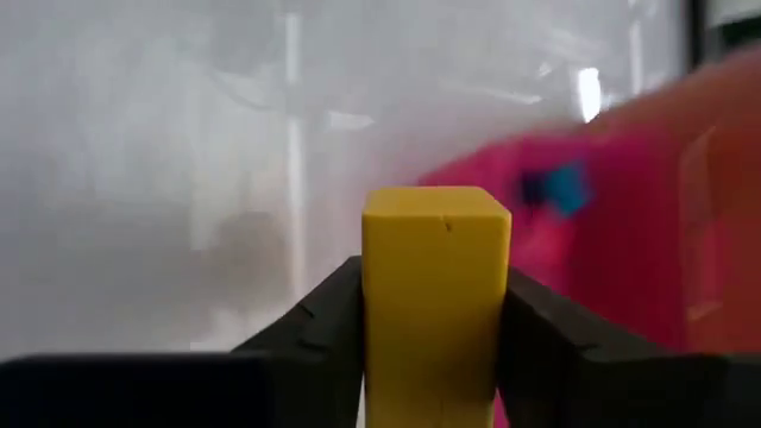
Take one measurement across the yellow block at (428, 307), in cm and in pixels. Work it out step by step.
Real size ≈ 2.9 cm
Opposite edges: (365, 307), (501, 307)
Apparent size = 501 - 365 = 136 px
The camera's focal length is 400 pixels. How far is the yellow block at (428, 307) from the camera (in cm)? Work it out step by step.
Depth = focal length · real size / apparent size = 400 · 2.9 / 136 = 8.5 cm
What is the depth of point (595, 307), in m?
0.248
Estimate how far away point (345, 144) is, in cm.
20.1
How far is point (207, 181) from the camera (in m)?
0.166
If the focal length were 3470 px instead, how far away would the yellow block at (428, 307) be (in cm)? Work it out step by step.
Depth = focal length · real size / apparent size = 3470 · 2.9 / 136 = 74.0 cm
